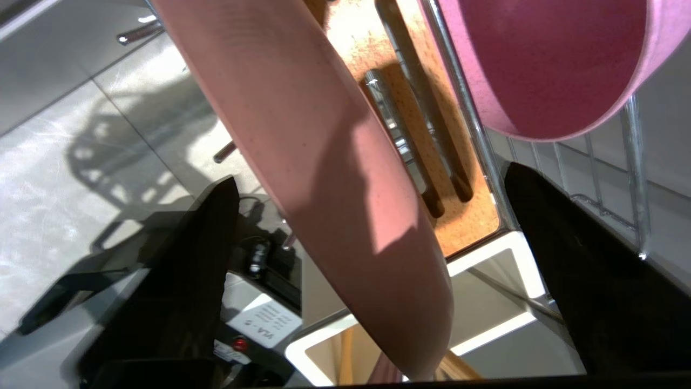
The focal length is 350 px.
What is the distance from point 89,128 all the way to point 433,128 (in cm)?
77.5

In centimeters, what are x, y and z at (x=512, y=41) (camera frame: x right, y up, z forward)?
(8.6, 8.0, 17.7)

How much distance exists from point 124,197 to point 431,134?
79.4cm

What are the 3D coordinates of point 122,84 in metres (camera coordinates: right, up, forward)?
(-0.430, 0.222, 0.674)

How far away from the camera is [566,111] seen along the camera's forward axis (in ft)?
0.516

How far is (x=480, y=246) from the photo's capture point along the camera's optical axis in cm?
20.3

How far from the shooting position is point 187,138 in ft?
2.385

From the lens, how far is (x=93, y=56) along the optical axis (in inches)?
25.58

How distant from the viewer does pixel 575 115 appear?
0.153 metres

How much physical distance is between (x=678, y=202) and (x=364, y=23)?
331mm

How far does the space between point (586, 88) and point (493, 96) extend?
46 millimetres

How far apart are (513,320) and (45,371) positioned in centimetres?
79.8

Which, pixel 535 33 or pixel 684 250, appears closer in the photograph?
pixel 535 33

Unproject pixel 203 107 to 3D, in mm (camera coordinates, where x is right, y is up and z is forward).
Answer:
(-284, 184, 703)

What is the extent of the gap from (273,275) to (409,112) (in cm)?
52.5

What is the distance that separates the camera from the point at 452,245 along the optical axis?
0.205 meters

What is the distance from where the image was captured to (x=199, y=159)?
747mm

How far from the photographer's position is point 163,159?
2.434ft

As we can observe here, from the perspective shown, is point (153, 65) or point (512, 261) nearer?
point (512, 261)

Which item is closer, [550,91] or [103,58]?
[550,91]

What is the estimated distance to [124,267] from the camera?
593mm

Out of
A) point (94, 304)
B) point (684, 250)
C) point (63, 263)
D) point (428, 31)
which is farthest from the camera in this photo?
point (63, 263)

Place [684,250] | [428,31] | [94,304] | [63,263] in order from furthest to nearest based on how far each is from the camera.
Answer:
[63,263] → [94,304] → [684,250] → [428,31]
